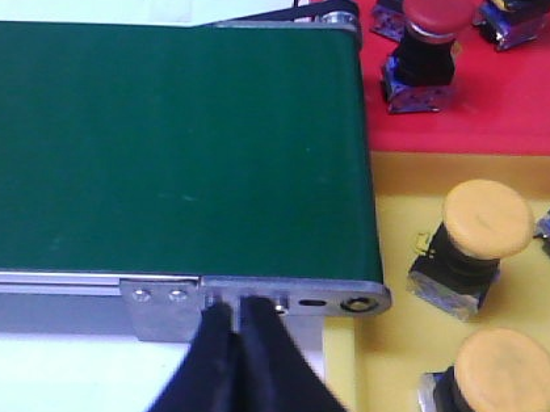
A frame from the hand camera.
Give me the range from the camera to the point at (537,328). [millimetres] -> 342 mm
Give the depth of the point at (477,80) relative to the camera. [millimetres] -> 429 mm
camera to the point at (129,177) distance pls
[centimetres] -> 29.4 cm
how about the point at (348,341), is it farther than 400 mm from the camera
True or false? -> false
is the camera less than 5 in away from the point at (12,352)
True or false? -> false
